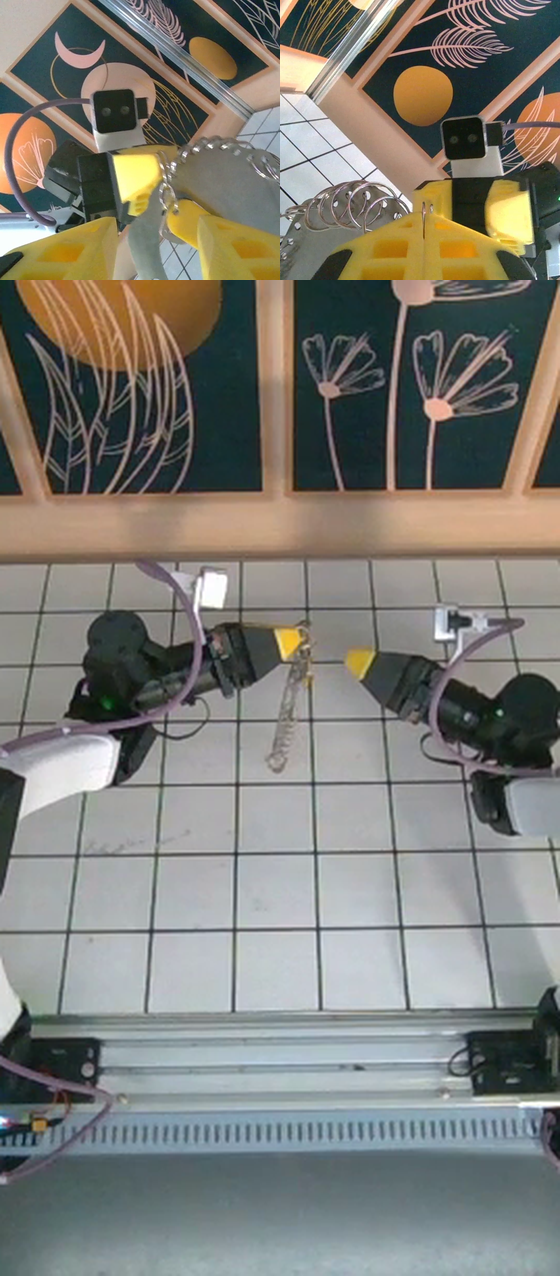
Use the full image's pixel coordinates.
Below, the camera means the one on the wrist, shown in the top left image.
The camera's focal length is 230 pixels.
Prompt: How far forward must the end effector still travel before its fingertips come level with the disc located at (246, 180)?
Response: 0.048 meters

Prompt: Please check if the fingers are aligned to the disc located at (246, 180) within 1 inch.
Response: nope

